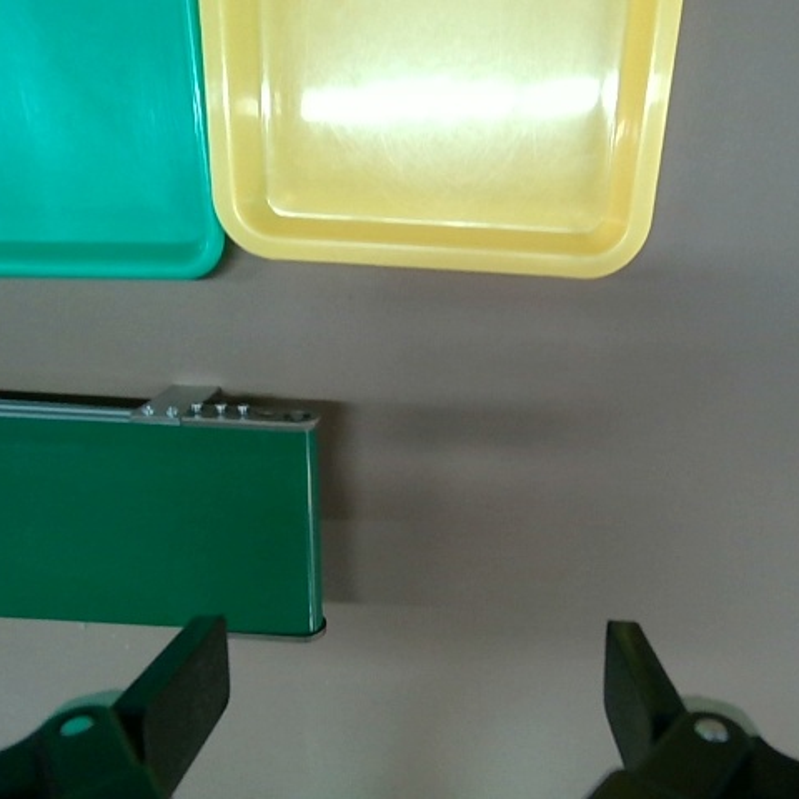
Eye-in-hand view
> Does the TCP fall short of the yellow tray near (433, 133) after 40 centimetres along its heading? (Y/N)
N.
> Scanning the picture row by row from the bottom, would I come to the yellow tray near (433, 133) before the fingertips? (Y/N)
N.
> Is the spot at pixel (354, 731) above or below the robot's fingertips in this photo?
Below.
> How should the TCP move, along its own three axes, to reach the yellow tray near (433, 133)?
0.6 centimetres to the left; 19.7 centimetres up; 25.6 centimetres forward.
